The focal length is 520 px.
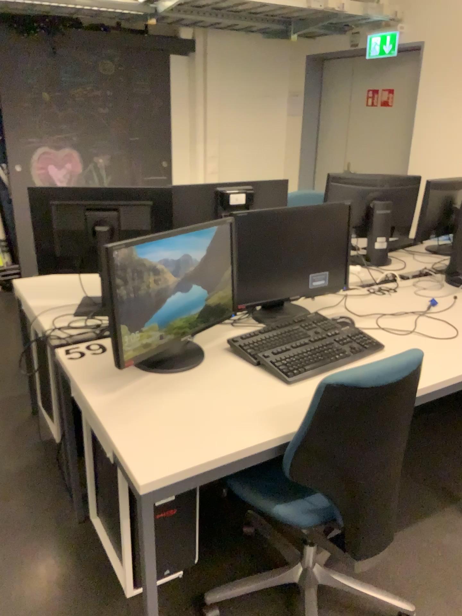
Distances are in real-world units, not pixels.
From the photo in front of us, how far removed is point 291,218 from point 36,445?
1.59m

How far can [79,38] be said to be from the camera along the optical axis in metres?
4.13

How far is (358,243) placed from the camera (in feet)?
8.91

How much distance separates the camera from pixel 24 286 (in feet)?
7.59

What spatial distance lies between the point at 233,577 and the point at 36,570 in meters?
0.68

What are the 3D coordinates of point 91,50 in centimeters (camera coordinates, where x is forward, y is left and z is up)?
(422, 113, 204)

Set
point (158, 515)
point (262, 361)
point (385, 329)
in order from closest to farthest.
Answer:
point (158, 515) → point (262, 361) → point (385, 329)

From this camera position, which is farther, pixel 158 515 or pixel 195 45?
pixel 195 45

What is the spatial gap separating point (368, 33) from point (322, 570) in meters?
3.89

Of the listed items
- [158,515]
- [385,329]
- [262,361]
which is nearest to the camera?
[158,515]

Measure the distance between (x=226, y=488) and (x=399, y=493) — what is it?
0.95 m

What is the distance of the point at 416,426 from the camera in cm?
266

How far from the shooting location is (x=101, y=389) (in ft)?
5.03

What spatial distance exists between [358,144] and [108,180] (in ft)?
7.43

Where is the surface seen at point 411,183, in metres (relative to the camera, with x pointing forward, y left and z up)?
(2.91, -1.02, 0.66)

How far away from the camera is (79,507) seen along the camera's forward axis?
80.1 inches

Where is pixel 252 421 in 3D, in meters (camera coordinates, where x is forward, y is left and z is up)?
(1.38, -0.06, -0.32)

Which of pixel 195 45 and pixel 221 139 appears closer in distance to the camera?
pixel 195 45

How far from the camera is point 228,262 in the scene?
1813 mm

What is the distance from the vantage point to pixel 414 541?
1955 millimetres

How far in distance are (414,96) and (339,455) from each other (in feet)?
11.7

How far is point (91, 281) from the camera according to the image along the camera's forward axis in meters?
2.34

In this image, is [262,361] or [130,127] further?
[130,127]
